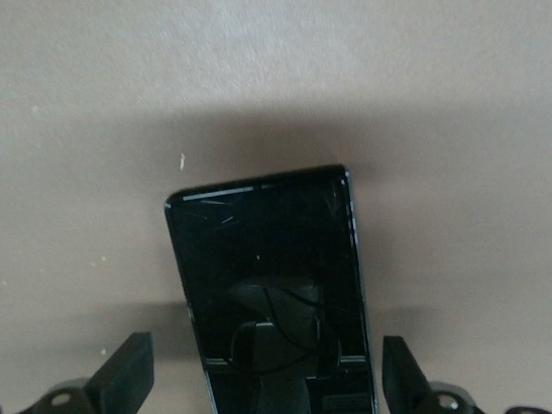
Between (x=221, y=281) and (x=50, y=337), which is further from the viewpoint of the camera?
(x=50, y=337)

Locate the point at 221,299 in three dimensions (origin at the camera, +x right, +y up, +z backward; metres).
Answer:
(-0.020, -0.034, -0.146)

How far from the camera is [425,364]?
6.74 inches

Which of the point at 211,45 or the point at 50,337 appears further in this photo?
the point at 50,337

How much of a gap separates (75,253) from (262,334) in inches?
3.26

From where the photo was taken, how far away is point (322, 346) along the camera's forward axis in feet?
0.481

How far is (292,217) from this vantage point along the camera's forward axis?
137mm

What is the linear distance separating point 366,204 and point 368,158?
0.060 feet

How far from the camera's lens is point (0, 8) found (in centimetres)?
13.9

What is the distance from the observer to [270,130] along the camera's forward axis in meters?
0.147

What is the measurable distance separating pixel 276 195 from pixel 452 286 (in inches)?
3.44

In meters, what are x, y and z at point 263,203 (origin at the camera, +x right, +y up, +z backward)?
(-0.004, 0.001, -0.137)

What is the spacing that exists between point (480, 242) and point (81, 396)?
0.150 m

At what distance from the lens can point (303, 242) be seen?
0.138 m

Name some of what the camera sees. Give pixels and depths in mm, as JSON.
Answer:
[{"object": "phone", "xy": [269, 292], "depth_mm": 143}]

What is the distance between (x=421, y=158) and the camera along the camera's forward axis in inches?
5.82

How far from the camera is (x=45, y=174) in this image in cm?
15.3
